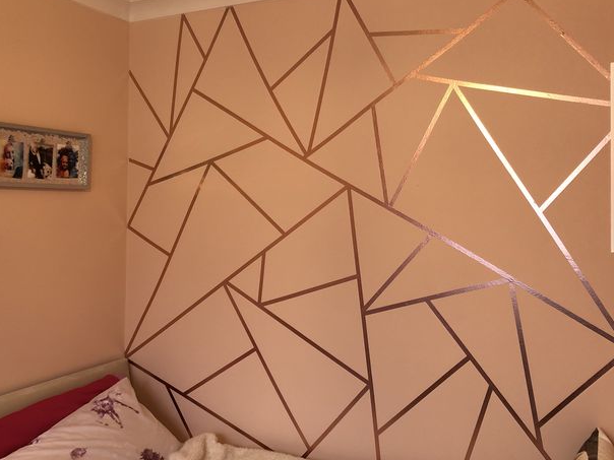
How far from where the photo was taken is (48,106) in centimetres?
248

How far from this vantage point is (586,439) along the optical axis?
1952 millimetres

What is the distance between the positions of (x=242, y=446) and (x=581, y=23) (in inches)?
87.2

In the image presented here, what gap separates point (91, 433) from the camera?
7.25 ft

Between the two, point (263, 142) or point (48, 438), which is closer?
point (48, 438)

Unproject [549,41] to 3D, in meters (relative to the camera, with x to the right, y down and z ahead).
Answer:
(0.86, -0.67, 1.98)

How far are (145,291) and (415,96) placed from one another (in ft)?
5.30

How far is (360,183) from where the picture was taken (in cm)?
232

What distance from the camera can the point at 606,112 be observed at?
6.23 feet

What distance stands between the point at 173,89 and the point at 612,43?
6.18 feet

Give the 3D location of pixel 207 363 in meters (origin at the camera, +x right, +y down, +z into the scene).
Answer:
(-0.46, 0.62, 2.67)

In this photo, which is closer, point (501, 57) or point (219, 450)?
point (501, 57)

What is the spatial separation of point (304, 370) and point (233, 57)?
4.71 feet

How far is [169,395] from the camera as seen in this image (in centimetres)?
278

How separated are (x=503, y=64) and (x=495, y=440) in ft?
4.56

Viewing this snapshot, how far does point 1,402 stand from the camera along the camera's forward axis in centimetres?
227

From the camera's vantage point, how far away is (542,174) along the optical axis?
200cm

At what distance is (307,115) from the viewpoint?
2.42m

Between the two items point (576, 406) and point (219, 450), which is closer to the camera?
point (576, 406)

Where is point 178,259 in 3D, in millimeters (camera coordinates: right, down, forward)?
(-619, 142, 2742)

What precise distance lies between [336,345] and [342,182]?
68 cm
